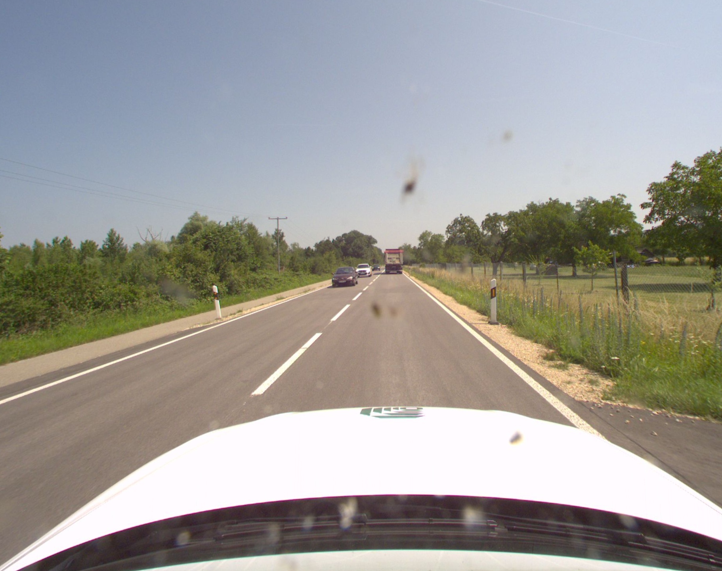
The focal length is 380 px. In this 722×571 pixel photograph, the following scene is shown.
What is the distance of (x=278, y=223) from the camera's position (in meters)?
80.3

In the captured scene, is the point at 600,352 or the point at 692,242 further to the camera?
the point at 692,242

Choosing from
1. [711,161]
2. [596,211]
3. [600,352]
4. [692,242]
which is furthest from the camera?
[596,211]

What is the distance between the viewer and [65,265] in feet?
105

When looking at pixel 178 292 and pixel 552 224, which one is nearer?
pixel 178 292

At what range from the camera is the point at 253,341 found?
8.34m

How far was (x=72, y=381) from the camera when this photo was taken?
620 cm

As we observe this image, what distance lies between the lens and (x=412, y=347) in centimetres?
699

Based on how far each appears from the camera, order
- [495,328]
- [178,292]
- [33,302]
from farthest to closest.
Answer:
1. [178,292]
2. [33,302]
3. [495,328]

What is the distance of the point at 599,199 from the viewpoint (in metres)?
39.2

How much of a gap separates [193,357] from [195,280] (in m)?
13.2

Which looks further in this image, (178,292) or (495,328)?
(178,292)

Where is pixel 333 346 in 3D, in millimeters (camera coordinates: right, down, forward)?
(-487, 1106, 7320)

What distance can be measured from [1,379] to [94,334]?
14.1 feet

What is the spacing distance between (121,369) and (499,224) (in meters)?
39.1

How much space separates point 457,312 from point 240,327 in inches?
247

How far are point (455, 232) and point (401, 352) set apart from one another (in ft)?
124

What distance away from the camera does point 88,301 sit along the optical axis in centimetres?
1370

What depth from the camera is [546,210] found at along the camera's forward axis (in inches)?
1605

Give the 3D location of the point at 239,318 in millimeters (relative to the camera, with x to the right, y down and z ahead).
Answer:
(-3899, 1027, 12927)

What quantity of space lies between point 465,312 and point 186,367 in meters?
8.25

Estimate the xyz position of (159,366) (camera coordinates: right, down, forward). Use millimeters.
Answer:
(-3305, 1301, 6718)

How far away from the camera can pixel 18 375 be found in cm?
778
